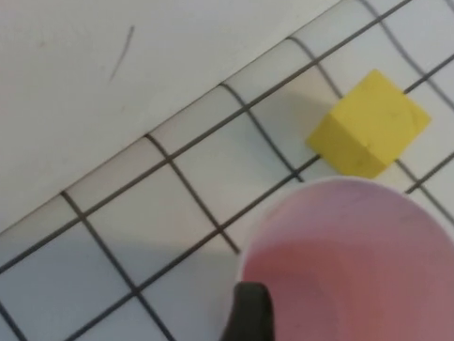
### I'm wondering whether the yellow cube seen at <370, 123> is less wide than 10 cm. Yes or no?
yes

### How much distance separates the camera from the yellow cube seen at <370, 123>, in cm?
about 25.4 cm

